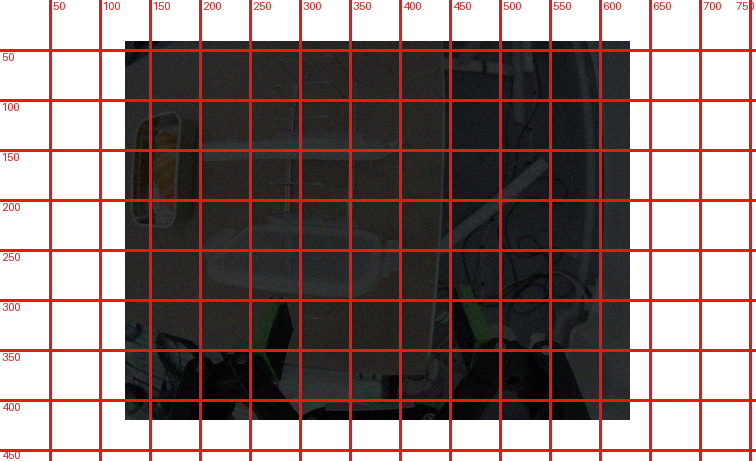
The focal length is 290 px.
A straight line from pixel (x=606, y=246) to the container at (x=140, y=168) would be 1.699 meters long.
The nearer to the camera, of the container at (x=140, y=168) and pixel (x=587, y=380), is the container at (x=140, y=168).
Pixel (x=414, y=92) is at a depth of 0.358 meters.
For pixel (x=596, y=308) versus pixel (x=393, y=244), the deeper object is pixel (x=596, y=308).
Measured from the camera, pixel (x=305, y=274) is 0.267 meters away.
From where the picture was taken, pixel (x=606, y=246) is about 1.084 meters away.
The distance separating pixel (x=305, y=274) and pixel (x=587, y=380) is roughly 1.439 meters.
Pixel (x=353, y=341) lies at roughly 0.420 meters from the camera.
